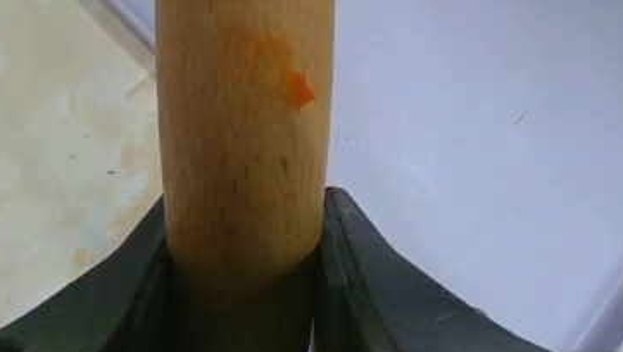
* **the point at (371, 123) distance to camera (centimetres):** 29
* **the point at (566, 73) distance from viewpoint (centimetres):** 32
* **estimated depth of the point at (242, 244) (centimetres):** 10
